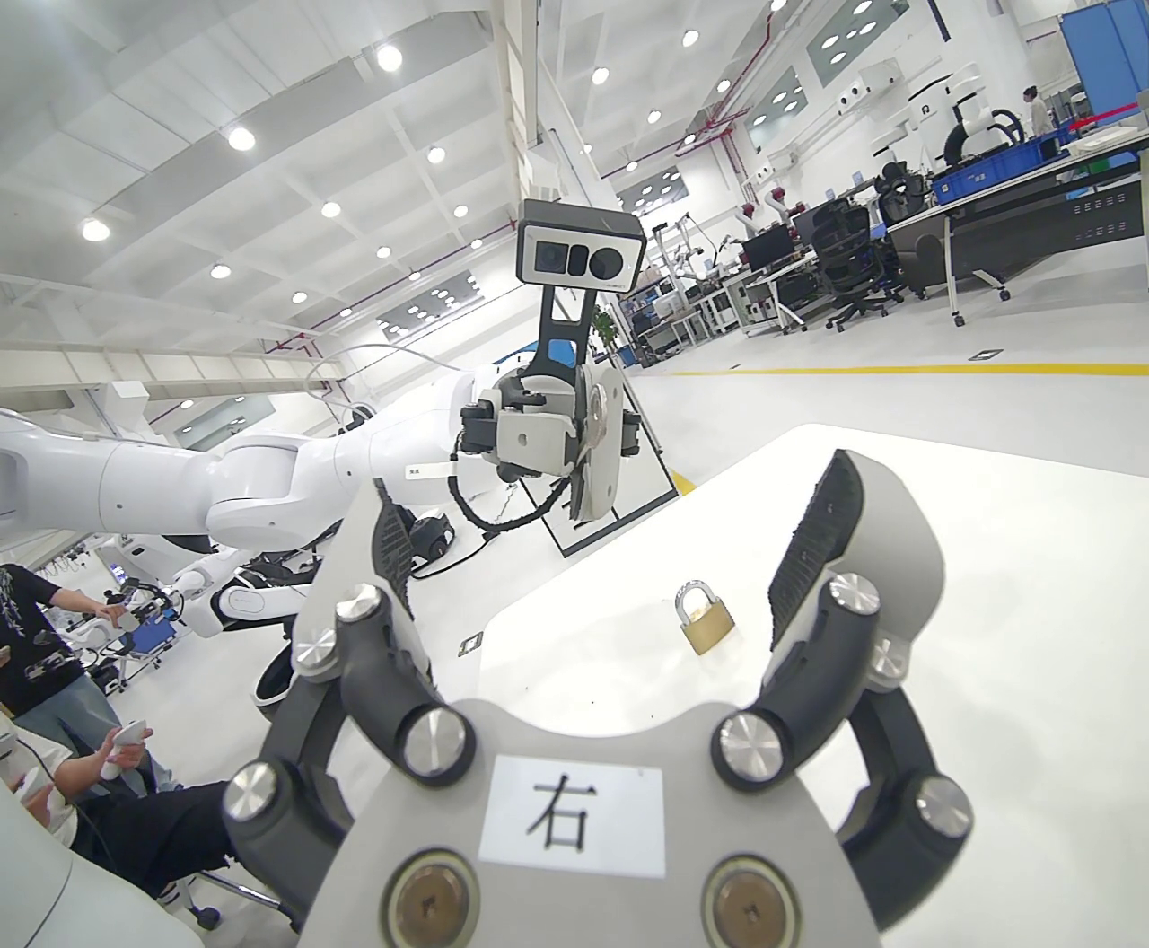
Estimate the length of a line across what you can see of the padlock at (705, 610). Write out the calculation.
Physical size ≈ 4.3 cm
Opposite edges: (681, 627), (721, 600)
Size in the image = √((721 - 681)² + (627 - 600)²) = 48 px
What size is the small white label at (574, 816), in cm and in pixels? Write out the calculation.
Physical size ≈ 2.1 cm
Opposite edges: (487, 809), (664, 824)
Size in the image = √((664 - 487)² + (824 - 809)²) = 178 px
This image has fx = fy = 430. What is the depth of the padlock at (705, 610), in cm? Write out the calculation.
Depth = focal length · physical size / size in the image = 430 · 4.3 / 48 = 38.5 cm
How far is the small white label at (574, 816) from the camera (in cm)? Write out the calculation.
Depth = focal length · physical size / size in the image = 430 · 2.1 / 178 = 5.1 cm
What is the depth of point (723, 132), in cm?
628.5
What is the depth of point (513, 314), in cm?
622.2
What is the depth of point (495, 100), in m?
4.34
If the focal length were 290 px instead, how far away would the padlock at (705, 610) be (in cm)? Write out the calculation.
Depth = focal length · physical size / size in the image = 290 · 4.3 / 48 = 26.0 cm
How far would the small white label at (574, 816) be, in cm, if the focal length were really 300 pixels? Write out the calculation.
Depth = focal length · physical size / size in the image = 300 · 2.1 / 178 = 3.5 cm
